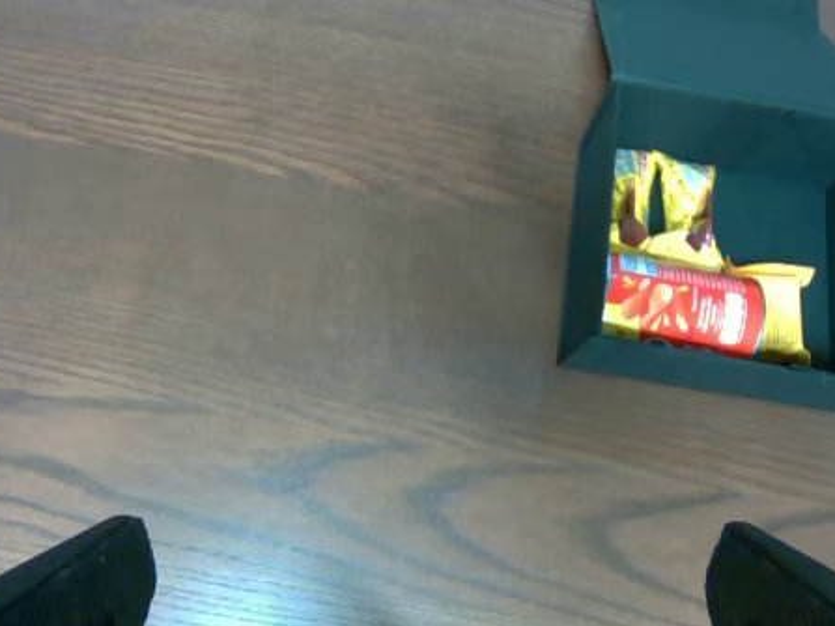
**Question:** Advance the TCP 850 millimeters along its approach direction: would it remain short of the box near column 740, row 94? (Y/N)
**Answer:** N

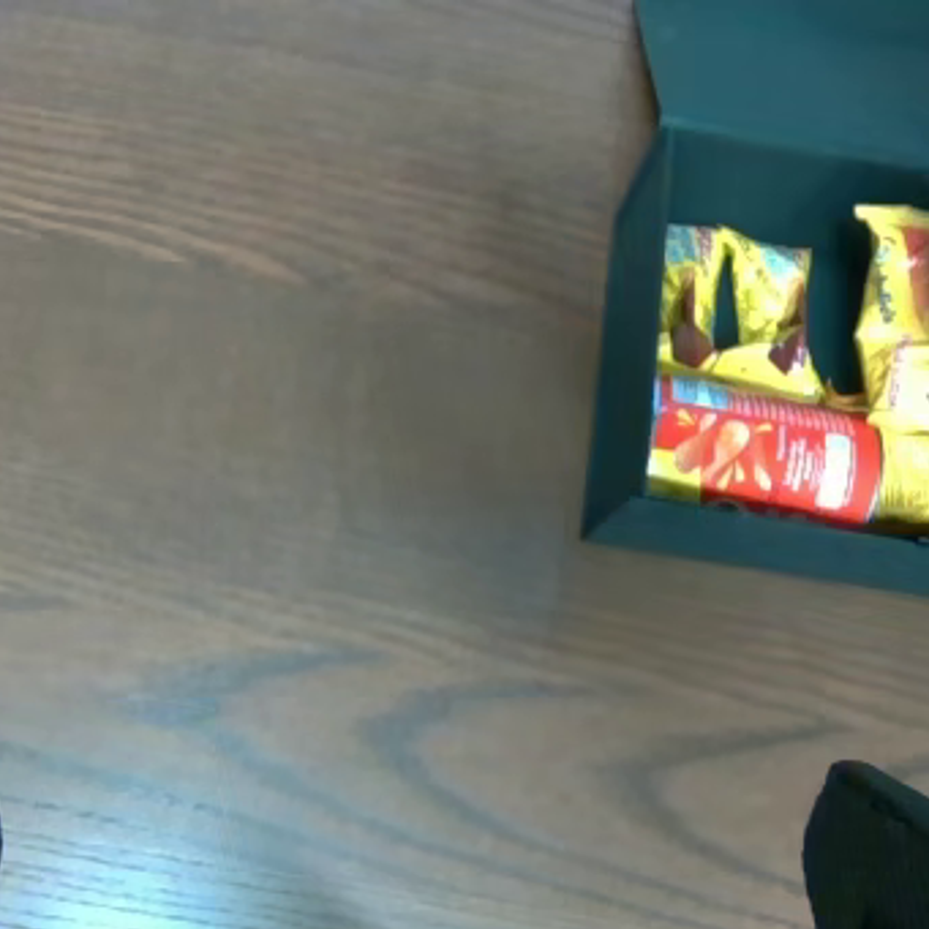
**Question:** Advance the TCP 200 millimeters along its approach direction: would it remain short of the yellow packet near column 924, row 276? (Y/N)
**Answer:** Y

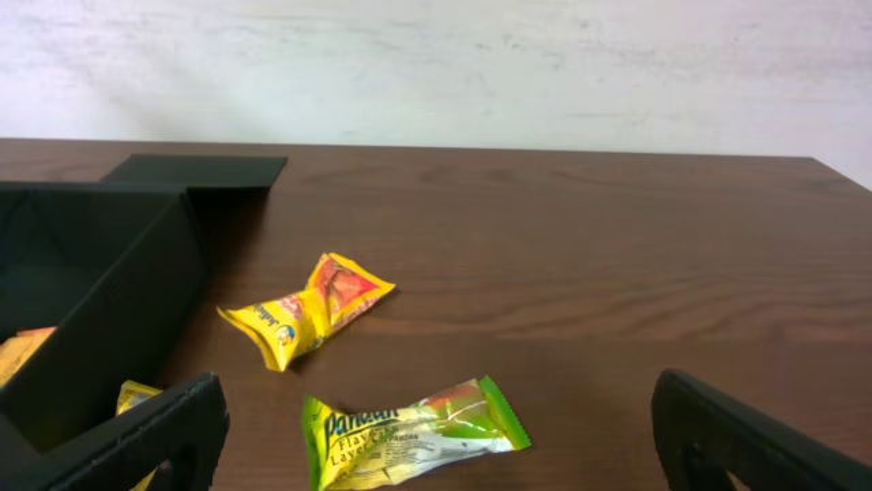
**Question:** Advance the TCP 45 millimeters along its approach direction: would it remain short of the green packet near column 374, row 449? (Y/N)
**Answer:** Y

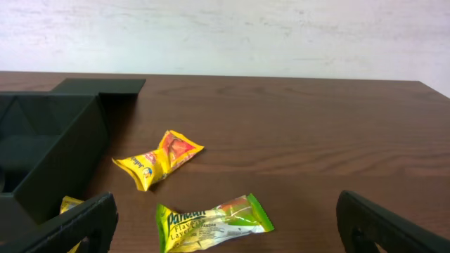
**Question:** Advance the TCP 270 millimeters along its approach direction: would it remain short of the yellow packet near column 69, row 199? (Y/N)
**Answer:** N

